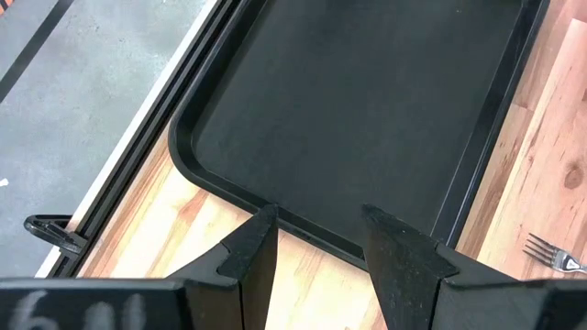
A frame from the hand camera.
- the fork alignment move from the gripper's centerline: Right 10.9 in / down 5.9 in
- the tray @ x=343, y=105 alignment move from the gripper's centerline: Right 1.9 in / up 0.0 in
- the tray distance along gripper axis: 11.2 in
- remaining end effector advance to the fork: 7.1 in
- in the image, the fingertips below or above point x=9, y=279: Above
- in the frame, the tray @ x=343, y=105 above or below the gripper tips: Above
